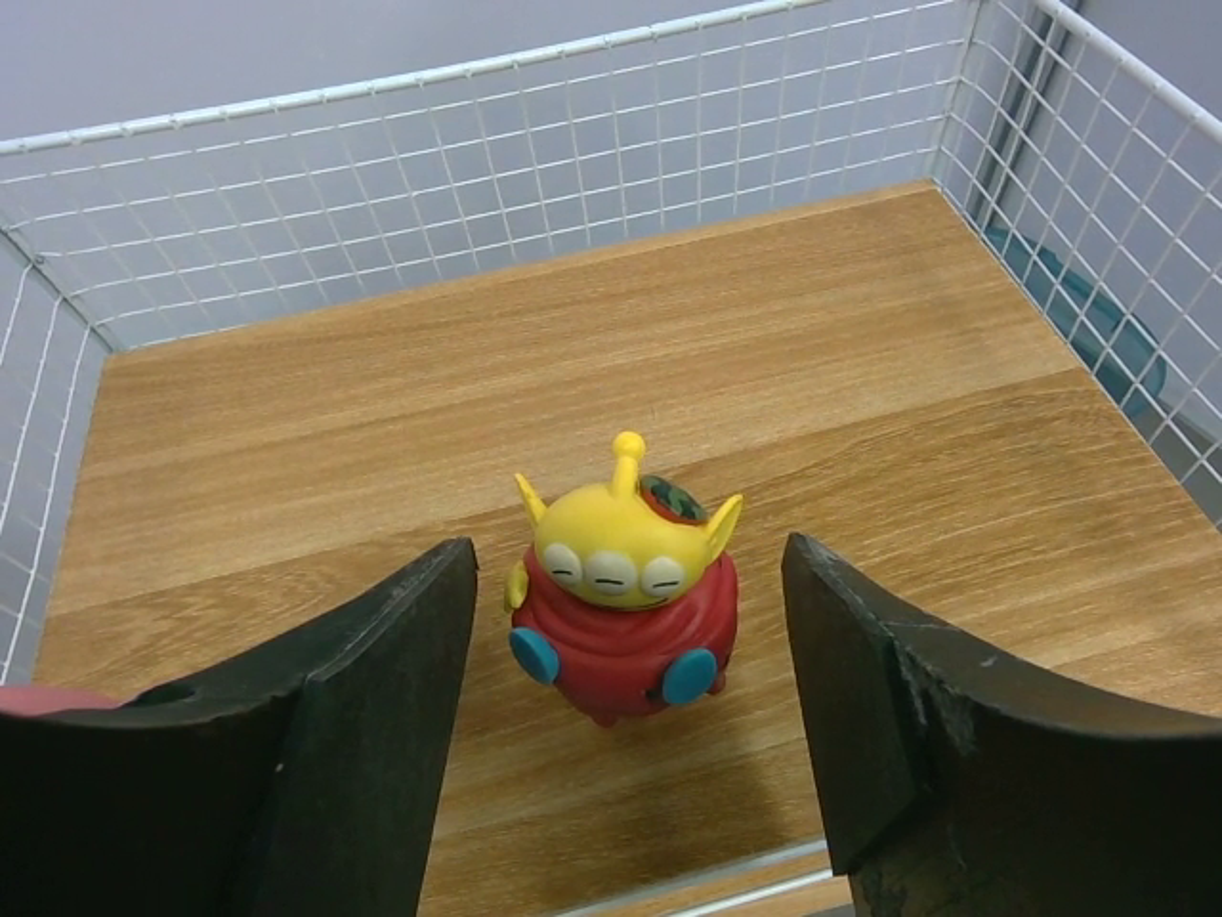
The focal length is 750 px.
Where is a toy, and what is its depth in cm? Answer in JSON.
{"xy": [621, 593], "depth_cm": 11.5}
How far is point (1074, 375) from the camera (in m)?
0.21
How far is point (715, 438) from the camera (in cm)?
20.7
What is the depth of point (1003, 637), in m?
0.17
